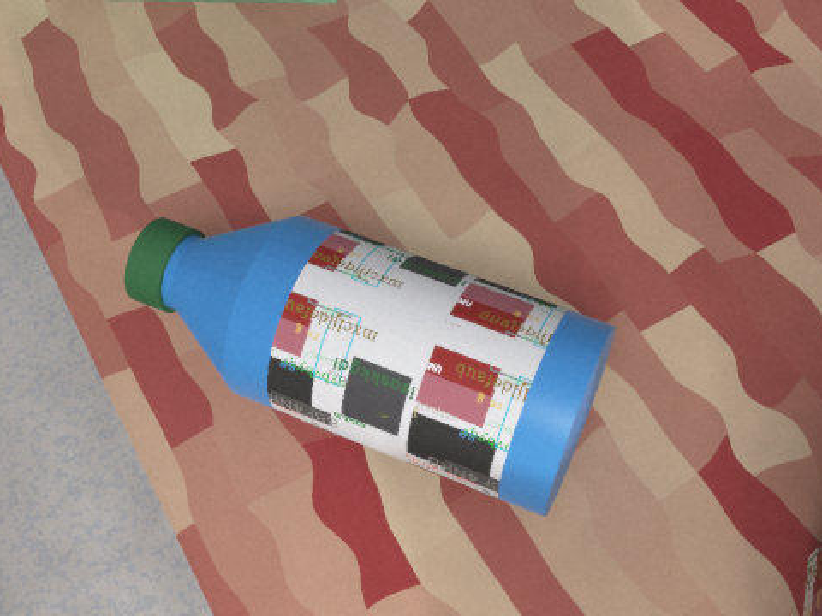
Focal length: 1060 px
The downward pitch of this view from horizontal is 59 deg.
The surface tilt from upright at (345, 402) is 25 deg.
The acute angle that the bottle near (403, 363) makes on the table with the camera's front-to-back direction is 63 deg.
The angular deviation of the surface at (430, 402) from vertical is 45 deg.
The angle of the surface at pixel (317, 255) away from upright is 78 deg.
